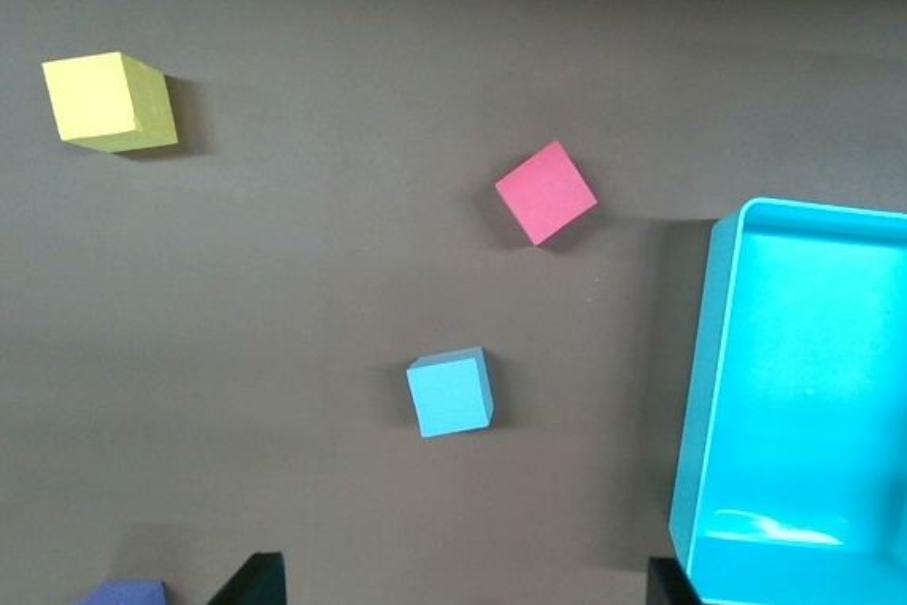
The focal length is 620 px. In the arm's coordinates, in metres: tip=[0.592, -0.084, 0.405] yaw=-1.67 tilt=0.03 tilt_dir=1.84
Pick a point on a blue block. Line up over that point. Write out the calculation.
Blue block: pixel (450, 385)
Spot straight below the gripper: (507, 356)
Gap right in the picture ≈ -0.046 m
Gap up in the picture ≈ -0.014 m
Picture right, in the arm's axes = (cos(yaw), sin(yaw)) = (cos(-1.67), sin(-1.67)) = (-0.099, -0.995)
Picture up, in the arm's axes = (-sin(yaw), cos(yaw)) = (0.995, -0.099)
Move = gap right × picture right + gap up × picture up = -0.046 × (-0.099, -0.995) + (-0.014) × (0.995, -0.099) = (-0.009, 0.047) m
New position = tip + move = (0.592, -0.084) + (-0.009, 0.047) = (0.583, -0.037) m
Length of the move = √((-0.009)² + 0.047²) = 0.048 m
Lined up before moving (within 0.02 m)? 0.048 ≥ 0.02, so no
